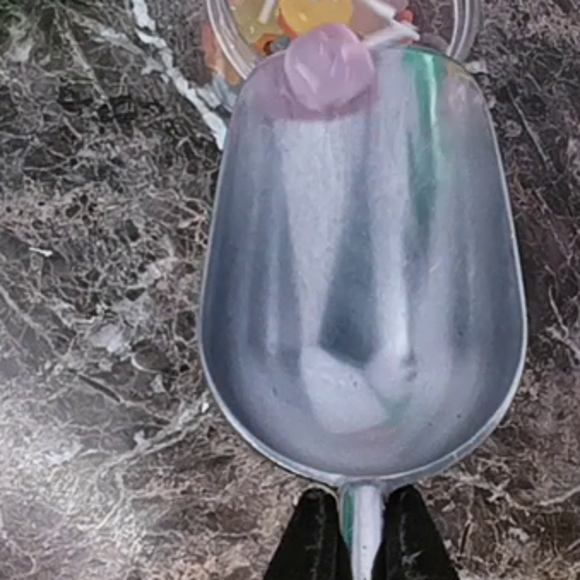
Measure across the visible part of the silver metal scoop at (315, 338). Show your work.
True span ≈ 5.7 cm
Opposite edges: (201, 344), (525, 329)
Apparent span = √((525 − 201)² + (344 − 329)²) = 324 px
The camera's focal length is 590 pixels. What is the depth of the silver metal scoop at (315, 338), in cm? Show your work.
Depth = focal length × true span ÷ apparent span = 590 × 5.7 ÷ 324 = 10.4 cm
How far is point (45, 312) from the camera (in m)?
0.187
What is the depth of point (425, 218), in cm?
10.9
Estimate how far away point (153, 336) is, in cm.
20.0
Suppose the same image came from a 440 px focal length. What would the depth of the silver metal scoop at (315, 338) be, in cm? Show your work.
Depth = focal length × true span ÷ apparent span = 440 × 5.7 ÷ 324 = 7.7 cm
